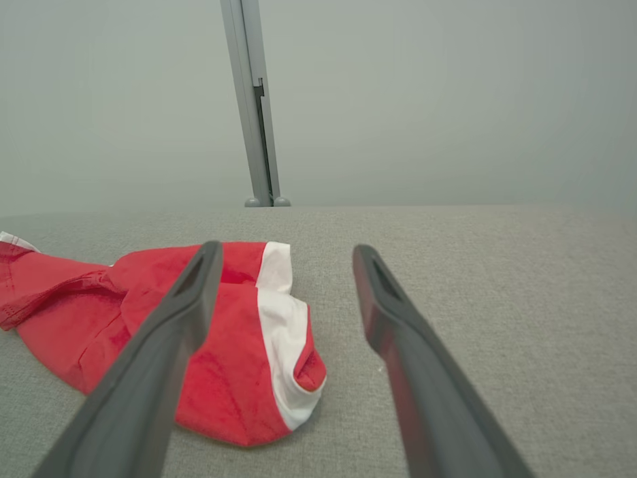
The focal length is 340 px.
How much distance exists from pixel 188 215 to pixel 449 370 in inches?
17.82

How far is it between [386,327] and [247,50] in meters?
0.66

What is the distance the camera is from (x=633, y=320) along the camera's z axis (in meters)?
0.27

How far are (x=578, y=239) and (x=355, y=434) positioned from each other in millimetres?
325

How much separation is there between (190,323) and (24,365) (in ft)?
0.91

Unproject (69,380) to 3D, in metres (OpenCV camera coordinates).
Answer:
(-0.180, 0.103, 0.221)

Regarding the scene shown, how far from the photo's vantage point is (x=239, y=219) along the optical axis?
0.44m

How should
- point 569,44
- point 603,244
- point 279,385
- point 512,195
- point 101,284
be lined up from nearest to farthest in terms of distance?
point 279,385 → point 101,284 → point 603,244 → point 569,44 → point 512,195

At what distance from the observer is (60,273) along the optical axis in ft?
0.97

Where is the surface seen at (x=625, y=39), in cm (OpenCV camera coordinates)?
(49.4, -32.1, 54.0)

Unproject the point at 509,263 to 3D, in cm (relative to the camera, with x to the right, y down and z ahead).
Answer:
(18.3, 2.3, 33.4)

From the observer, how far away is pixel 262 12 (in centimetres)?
55.9

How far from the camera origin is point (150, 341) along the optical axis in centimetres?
6.8

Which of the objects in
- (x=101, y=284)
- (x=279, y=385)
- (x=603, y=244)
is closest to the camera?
(x=279, y=385)

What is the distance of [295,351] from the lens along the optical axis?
201 millimetres

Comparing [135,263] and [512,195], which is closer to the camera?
[135,263]

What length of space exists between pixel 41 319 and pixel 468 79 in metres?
0.69

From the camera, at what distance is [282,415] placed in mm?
191

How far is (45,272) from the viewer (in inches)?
12.16

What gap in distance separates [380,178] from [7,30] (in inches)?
32.35

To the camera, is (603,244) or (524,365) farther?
(603,244)

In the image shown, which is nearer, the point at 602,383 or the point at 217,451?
the point at 217,451

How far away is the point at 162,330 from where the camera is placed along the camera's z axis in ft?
0.23
